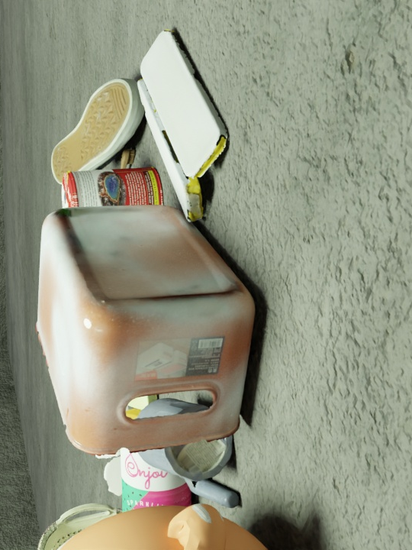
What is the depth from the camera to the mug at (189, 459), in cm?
77.8
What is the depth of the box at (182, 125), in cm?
77.6
